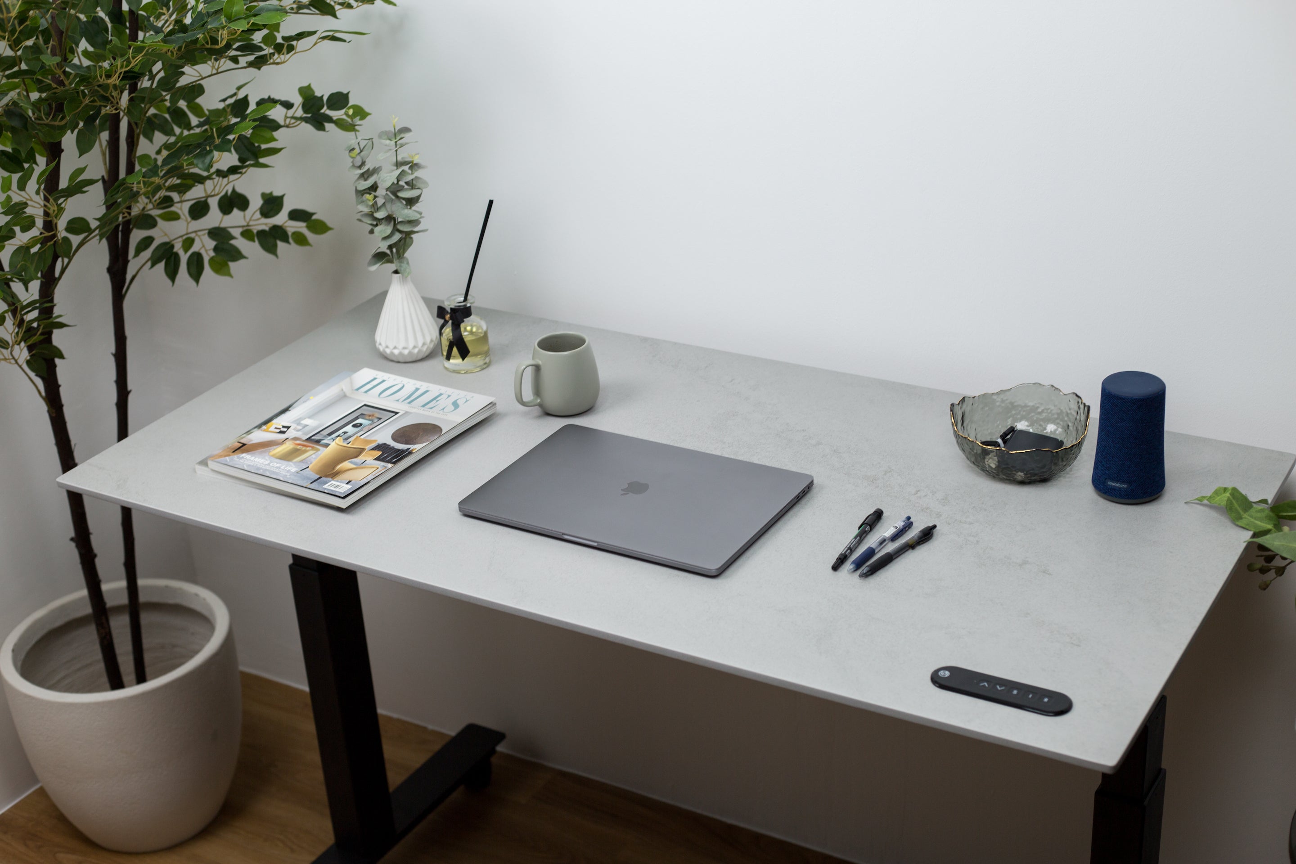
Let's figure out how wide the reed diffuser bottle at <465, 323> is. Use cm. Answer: I'd put it at 6.4 centimetres.
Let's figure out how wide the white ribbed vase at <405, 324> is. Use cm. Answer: I'd put it at 7.5 centimetres.
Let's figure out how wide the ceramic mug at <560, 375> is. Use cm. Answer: I'd put it at 10.4 centimetres.
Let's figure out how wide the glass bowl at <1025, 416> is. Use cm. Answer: I'd put it at 15.9 centimetres.
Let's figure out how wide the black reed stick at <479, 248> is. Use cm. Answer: I'd put it at 0.5 centimetres.
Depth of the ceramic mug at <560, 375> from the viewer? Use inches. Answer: 86.0 inches.
